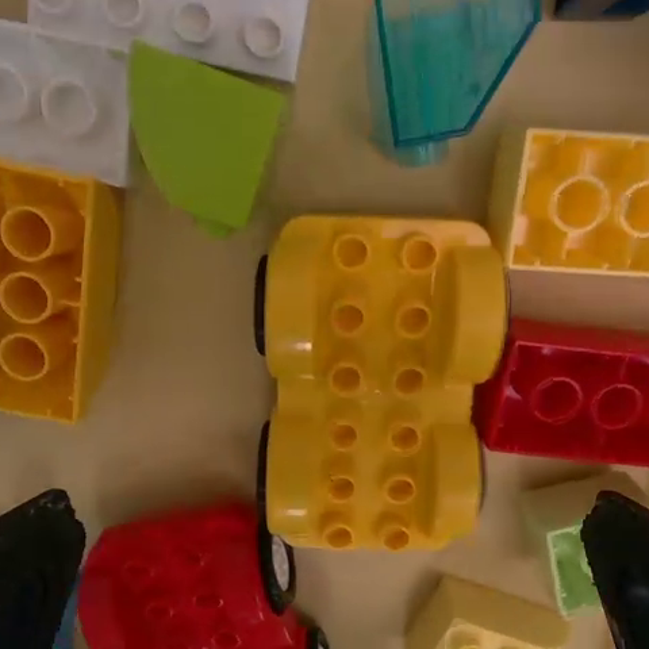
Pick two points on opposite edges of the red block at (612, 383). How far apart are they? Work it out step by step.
Real span ≈ 3.6 cm
Opposite edges: (603, 461), (618, 332)
Span in pixels = √((618 − 603)² + (461 − 332)²) = 130 px
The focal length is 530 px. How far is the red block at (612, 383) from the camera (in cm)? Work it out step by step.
Depth = focal length × real span ÷ span in pixels = 530 × 3.6 ÷ 130 = 14.7 cm
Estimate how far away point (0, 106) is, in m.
0.129
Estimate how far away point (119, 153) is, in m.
0.131
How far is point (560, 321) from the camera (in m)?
0.154
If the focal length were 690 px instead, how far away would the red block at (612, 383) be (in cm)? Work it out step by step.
Depth = focal length × real span ÷ span in pixels = 690 × 3.6 ÷ 130 = 19.1 cm
